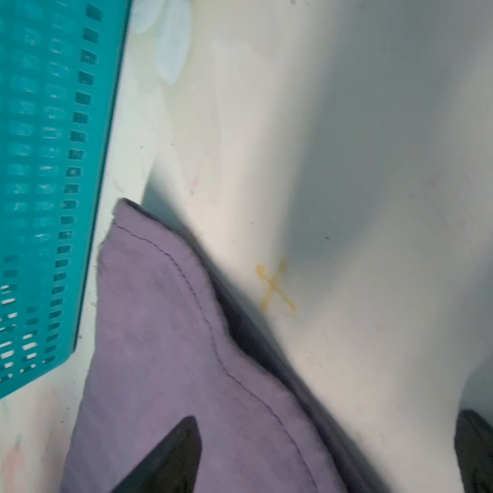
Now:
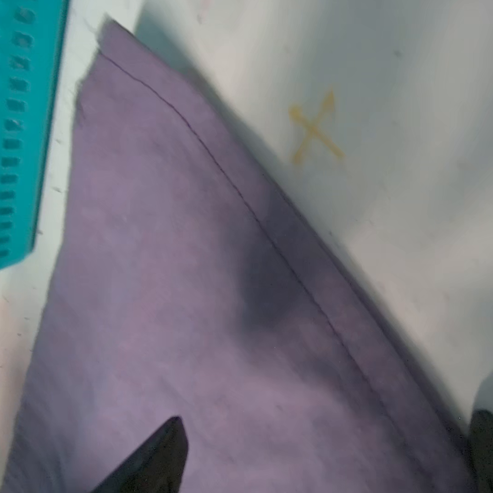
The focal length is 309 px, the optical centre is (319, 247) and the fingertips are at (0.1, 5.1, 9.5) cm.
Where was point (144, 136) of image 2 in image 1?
[149, 276]
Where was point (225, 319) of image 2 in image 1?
[211, 428]
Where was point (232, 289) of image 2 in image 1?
[215, 404]
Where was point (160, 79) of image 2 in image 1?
[159, 237]
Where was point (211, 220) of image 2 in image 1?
[199, 348]
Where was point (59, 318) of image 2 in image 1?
[92, 414]
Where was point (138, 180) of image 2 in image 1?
[147, 309]
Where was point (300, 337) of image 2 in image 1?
[270, 443]
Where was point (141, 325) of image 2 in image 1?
[152, 428]
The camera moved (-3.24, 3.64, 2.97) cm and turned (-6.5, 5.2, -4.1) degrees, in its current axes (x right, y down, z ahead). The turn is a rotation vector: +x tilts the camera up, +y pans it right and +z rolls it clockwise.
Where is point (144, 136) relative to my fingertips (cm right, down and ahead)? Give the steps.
Same point in image 1: (149, 276)
Lens distortion: small, but non-square pixels can throw off triangulation
Depth ≈ 14.0 cm
Right of the camera ≈ -7.9 cm
Down from the camera ≈ -4.7 cm
From the fingertips = (right, down, depth) - fingertips = (-7.9, -4.7, 14.0) - (0.1, 5.1, 9.5) = (-8.0, -9.8, 4.5) cm
Between the fingers? no
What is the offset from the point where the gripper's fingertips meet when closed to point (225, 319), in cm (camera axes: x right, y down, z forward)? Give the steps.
Same point in image 1: (211, 428)
Lens distortion: small, but non-square pixels can throw off triangulation
Depth ≈ 13.0 cm
Right of the camera ≈ -3.9 cm
Down from the camera ≈ 2.8 cm
From the fingertips = (right, down, depth) - fingertips = (-3.9, 2.8, 13.0) - (0.1, 5.1, 9.5) = (-4.0, -2.3, 3.5) cm
Between the fingers? no
